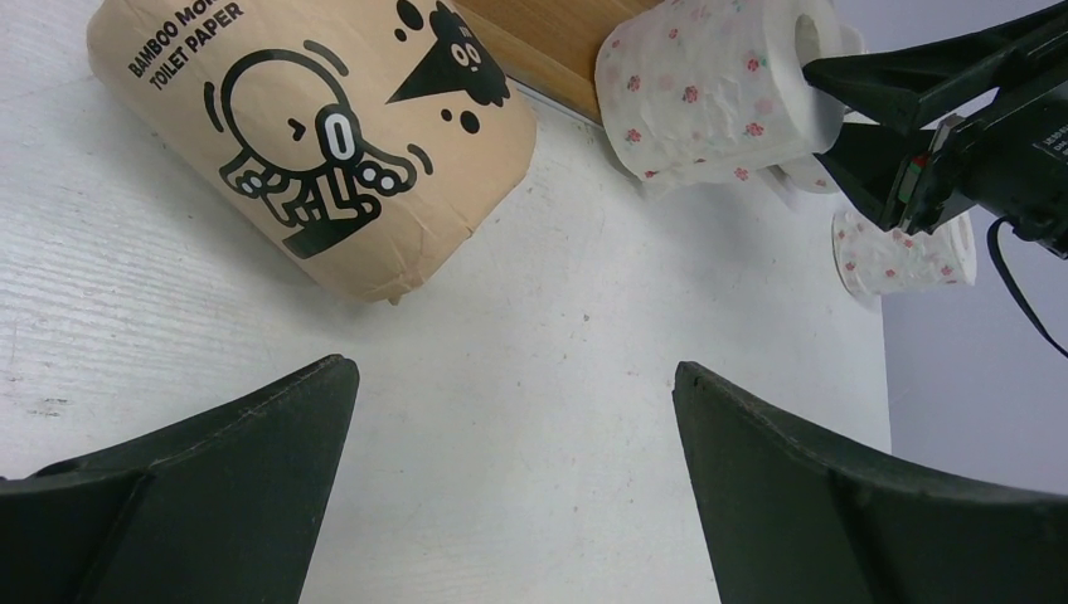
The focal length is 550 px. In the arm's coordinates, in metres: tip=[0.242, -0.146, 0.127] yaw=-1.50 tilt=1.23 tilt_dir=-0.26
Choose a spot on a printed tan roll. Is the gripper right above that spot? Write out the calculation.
Printed tan roll: pixel (339, 106)
Spot straight below the gripper: (335, 388)
Offset right in the picture ≈ -0.045 m
Offset up in the picture ≈ 0.073 m
Picture right, in the arm's axes = (cos(yaw), sin(yaw)) = (cos(-1.50), sin(-1.50)) = (0.071, -0.997)
Picture up, in the arm's axes = (-sin(yaw), cos(yaw)) = (0.997, 0.071)
Move = offset right × picture right + offset up × picture up = -0.045 × (0.071, -0.997) + 0.073 × (0.997, 0.071) = (0.070, 0.050) m
Goal = tip + move = (0.242, -0.146) + (0.070, 0.050) = (0.312, -0.096) m
Length of the move = √(0.070² + 0.050²) = 0.086 m
Lined up (within 0.02 m)? 0.086 ≥ 0.02, so no
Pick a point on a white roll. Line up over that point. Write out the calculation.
White roll: pixel (713, 110)
Spot straight below the gripper: (335, 388)
Offset right in the picture ≈ 0.165 m
Offset up in the picture ≈ 0.161 m
Picture right, in the arm's axes = (cos(yaw), sin(yaw)) = (cos(-1.50), sin(-1.50)) = (0.071, -0.997)
Picture up, in the arm's axes = (-sin(yaw), cos(yaw)) = (0.997, 0.071)
Move = offset right × picture right + offset up × picture up = 0.165 × (0.071, -0.997) + 0.161 × (0.997, 0.071) = (0.172, -0.153) m
Goal = tip + move = (0.242, -0.146) + (0.172, -0.153) = (0.414, -0.299) m
Length of the move = √(0.172² + (-0.153)²) = 0.230 m
Already lined up (within 0.02 m)? 0.230 ≥ 0.02, so no
